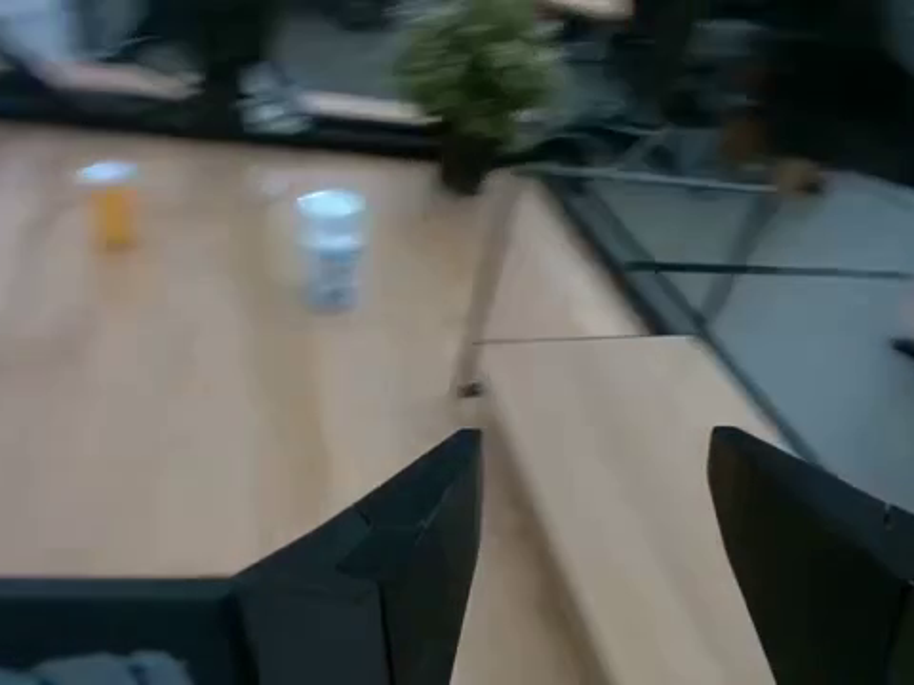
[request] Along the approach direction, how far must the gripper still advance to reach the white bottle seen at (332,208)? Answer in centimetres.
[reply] About 36.0 centimetres, forward only.
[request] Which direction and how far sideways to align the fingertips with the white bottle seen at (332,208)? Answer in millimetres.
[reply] Best guess: 160 millimetres left.
